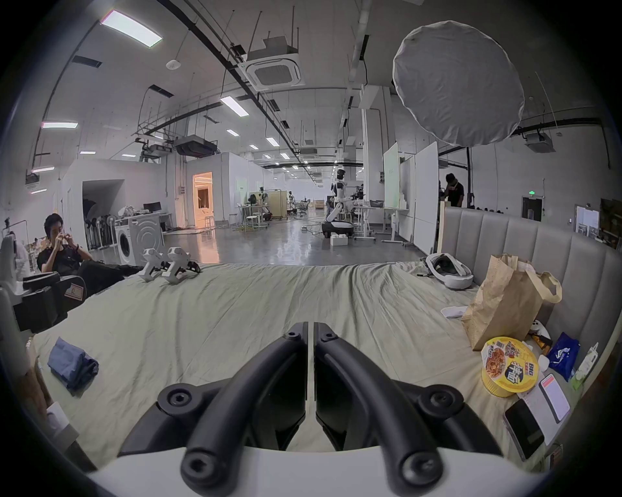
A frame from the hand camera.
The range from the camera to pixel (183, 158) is 5.70 meters.
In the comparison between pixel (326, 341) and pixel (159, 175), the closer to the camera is pixel (326, 341).
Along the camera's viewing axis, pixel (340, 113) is 5.44 meters out.
